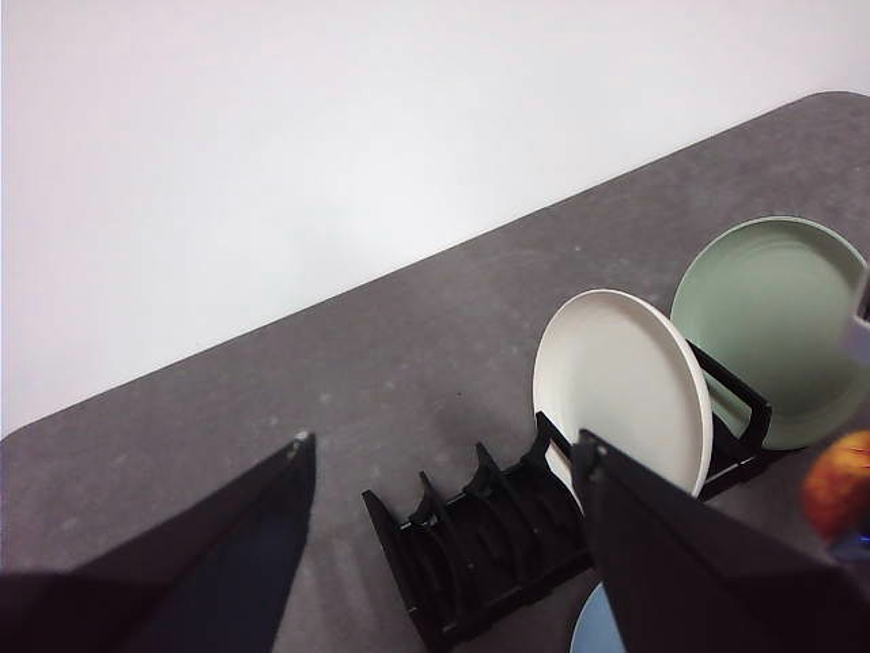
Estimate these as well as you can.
left or right of the jaws: the blue plate near 596,633

right

Please estimate how far the blue plate near 596,633 lies ahead of the gripper tips along its pointing axis. I need it in millimetres.

roughly 249 mm

Tell me whether the blue plate near 596,633 is above or below the gripper axis in the wrist view, and how far. I need it in millimetres.

315 mm down

